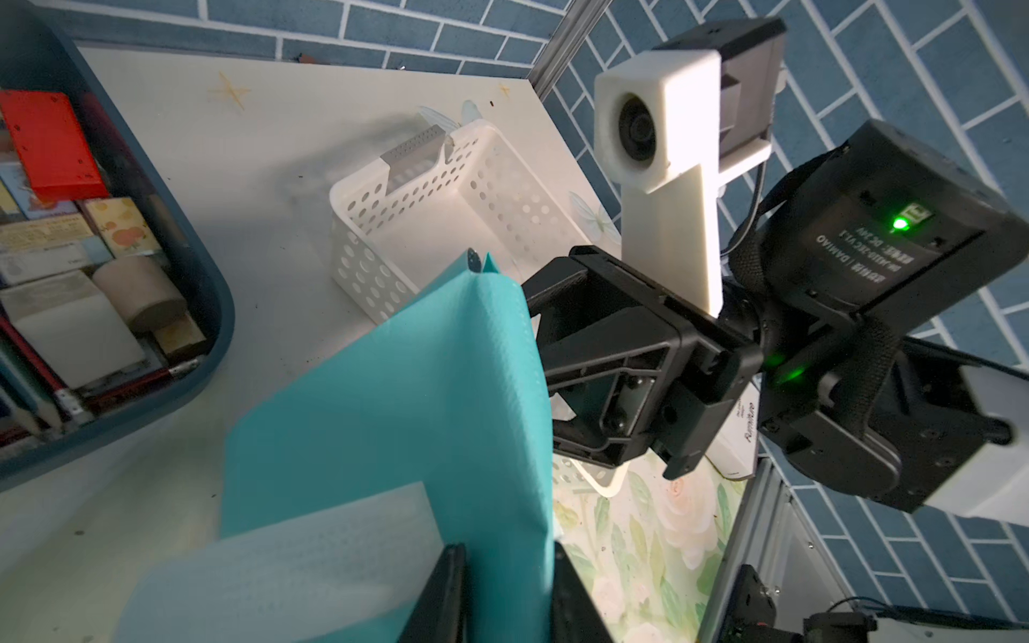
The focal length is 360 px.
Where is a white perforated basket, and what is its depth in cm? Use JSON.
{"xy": [448, 195], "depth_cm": 41.0}
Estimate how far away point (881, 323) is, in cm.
14.1
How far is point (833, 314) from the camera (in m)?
0.15
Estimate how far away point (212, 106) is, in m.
0.30
